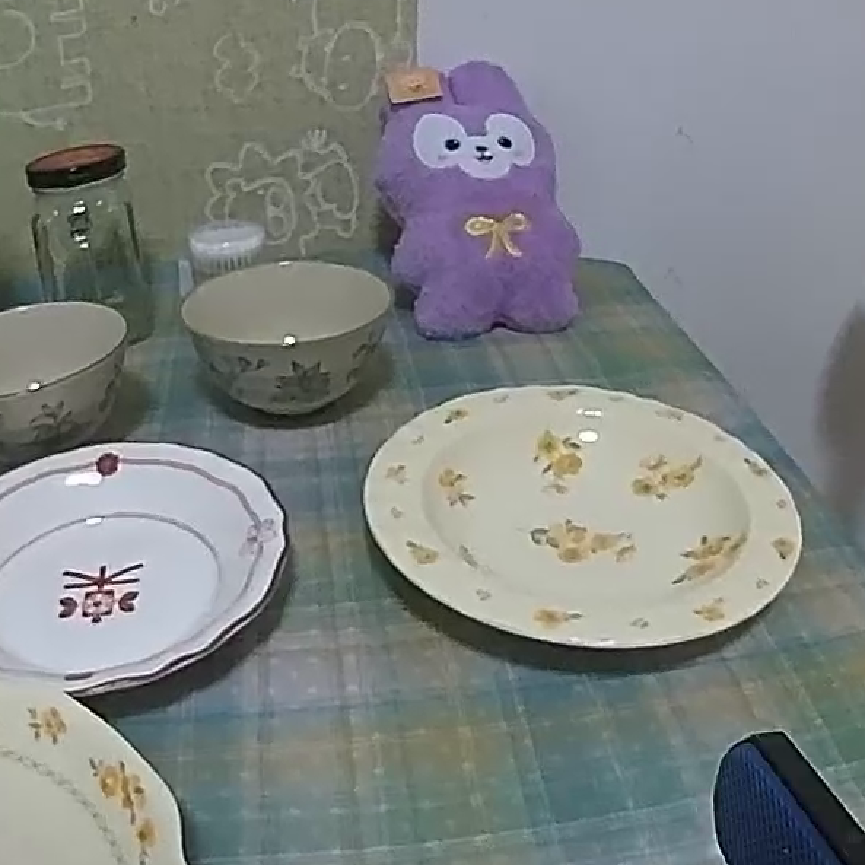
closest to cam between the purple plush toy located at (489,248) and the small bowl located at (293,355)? the small bowl
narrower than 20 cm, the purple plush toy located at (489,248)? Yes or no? yes
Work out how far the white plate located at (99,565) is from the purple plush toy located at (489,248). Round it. 34 cm
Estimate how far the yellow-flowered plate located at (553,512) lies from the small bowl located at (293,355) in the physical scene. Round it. 16 cm
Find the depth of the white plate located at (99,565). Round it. 42 cm
